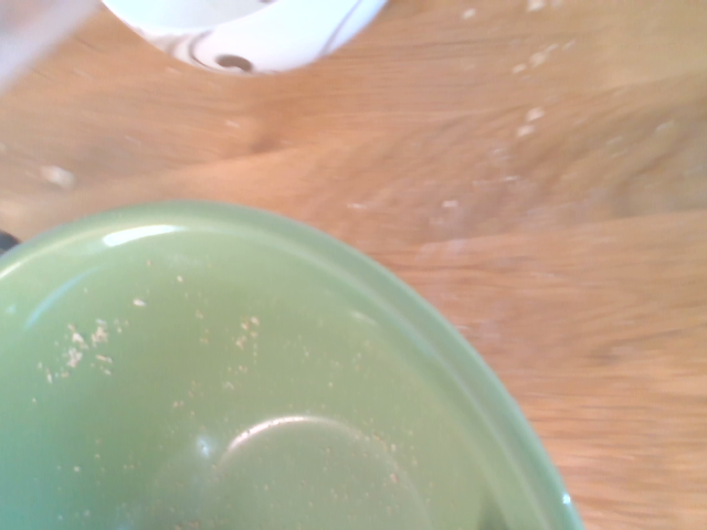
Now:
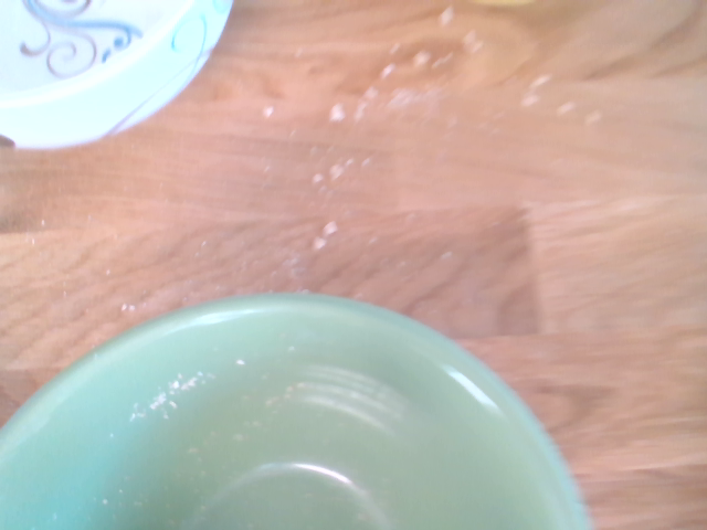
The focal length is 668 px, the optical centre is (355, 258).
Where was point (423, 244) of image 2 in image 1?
[634, 118]
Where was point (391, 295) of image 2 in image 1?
[601, 173]
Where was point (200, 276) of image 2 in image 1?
[413, 173]
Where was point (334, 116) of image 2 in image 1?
[532, 6]
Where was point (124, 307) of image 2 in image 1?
[351, 206]
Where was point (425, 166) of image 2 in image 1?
[634, 38]
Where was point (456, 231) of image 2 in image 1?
[672, 100]
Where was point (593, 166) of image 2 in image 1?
out of view
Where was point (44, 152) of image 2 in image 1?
[282, 84]
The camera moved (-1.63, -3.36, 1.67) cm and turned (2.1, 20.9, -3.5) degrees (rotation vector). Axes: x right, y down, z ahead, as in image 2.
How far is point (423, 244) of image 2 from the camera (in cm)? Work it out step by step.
Same point in image 1: (634, 118)
Lens distortion: small
Without the rotation = (634, 118) rotated by (-2.1, -20.9, 3.5) degrees = (381, 162)
Shift in y = 162 − 244 = -82 px
Pixels from centre = 162 − 258 = -96 px
Depth = (focal length × move down − pixels from centre × move ahead) / shift = (668 × (-3.36) − (-96) × 1.67) / (-82) = (-2244.48 − (-160.32)) / (-82) = -2084.16 / (-82) = 25.4 cm
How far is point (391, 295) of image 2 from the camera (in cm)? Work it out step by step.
Same point in image 1: (601, 173)
Lens distortion: small
Without the rotation = (601, 173) rotated by (-2.1, -20.9, 3.5) degrees = (350, 210)
Shift in y = 210 − 295 = -85 px
Pixels from centre = 210 − 258 = -48 px
Depth = (focal length × move down − pixels from centre × move ahead) / shift = (668 × (-3.36) − (-48) × 1.67) / (-85) = (-2244.48 − (-80.16)) / (-85) = -2164.32 / (-85) = 25.5 cm
